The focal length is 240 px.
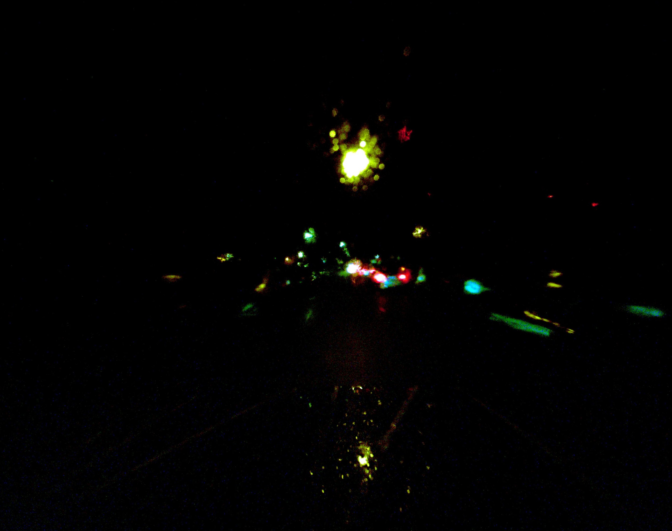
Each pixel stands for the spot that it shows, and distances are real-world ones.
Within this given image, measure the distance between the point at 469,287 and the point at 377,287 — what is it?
6783mm

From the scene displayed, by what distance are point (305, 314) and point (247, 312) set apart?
7.87 feet

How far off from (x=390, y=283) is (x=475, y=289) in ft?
13.7

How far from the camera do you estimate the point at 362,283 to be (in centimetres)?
1951

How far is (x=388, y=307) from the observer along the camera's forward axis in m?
8.71

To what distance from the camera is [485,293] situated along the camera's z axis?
972 cm

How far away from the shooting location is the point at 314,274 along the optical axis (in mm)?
18596

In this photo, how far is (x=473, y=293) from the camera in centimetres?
983

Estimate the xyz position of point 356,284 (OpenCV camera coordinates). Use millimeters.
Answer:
(1521, 1254, 18794)

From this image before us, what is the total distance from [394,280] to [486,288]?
173 inches

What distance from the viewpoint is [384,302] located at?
378 inches

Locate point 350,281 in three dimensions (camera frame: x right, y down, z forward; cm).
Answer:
(126, 123, 2176)

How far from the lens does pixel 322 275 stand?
31.0m

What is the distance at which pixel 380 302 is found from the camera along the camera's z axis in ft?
31.6

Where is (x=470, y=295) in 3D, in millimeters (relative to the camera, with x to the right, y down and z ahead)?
(5731, 1197, 10175)

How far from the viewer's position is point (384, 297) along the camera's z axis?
11190 mm
